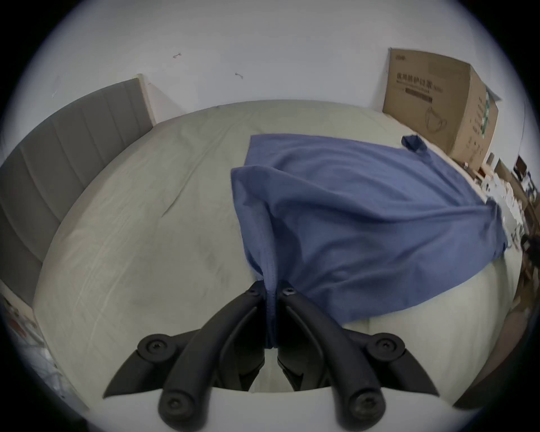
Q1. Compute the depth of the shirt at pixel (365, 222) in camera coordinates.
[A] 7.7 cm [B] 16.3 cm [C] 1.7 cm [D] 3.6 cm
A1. B

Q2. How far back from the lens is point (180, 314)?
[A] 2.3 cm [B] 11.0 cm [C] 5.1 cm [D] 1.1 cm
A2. B

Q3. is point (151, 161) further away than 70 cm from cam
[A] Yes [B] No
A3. B

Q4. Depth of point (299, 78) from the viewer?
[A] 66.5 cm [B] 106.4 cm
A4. A

